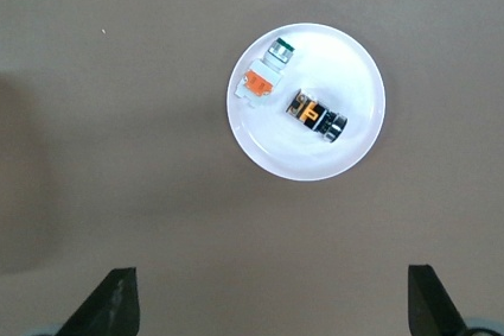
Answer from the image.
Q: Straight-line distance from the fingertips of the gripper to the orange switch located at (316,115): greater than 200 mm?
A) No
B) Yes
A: B) Yes
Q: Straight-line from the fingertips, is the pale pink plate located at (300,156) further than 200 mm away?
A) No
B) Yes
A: B) Yes
